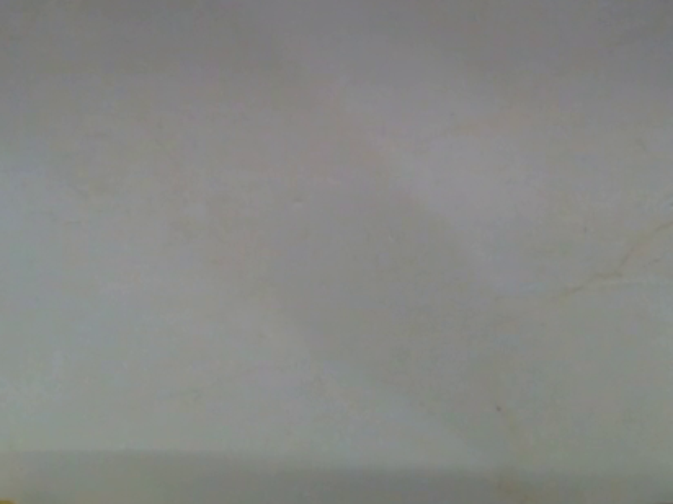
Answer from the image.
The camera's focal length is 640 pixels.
Input: What depth would a depth sensor at the camera report for the point at 170,426?
(1) 9.4cm
(2) 6.0cm
Output: 1
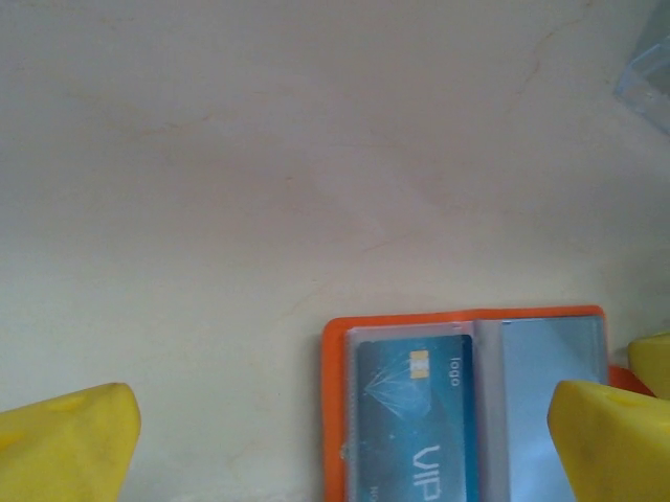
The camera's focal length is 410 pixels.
Input: What depth would a depth sensor at the camera report for the point at 262,163?
(1) 10.4cm
(2) 17.6cm
(3) 6.1cm
(4) 29.8cm
Output: 2
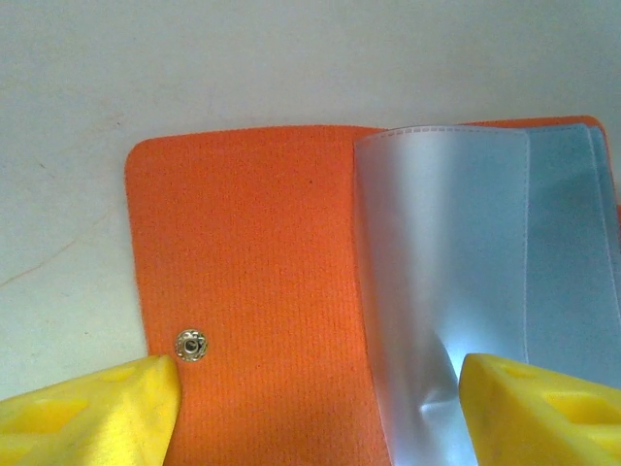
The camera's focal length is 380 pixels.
Input: What depth would a depth sensor at the camera report for the point at 591,308?
(1) 31.0cm
(2) 11.2cm
(3) 18.6cm
Output: 2
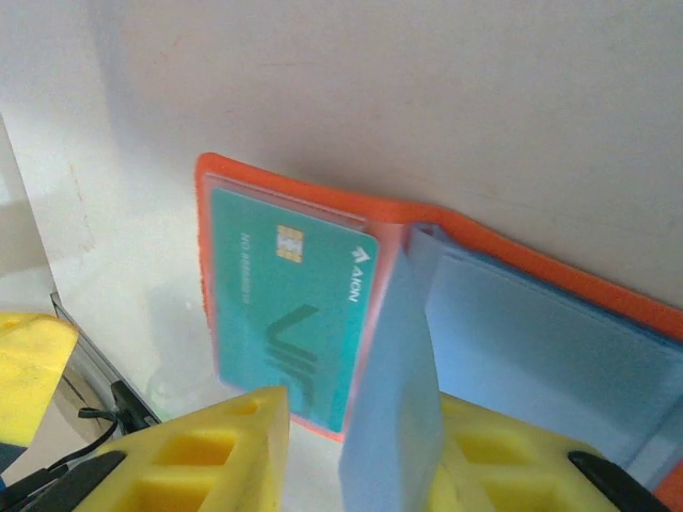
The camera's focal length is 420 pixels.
Input: What depth would a depth sensor at the camera report for the point at 540,37?
(1) 8.2cm
(2) 4.4cm
(3) 15.1cm
(4) 27.9cm
Output: 1
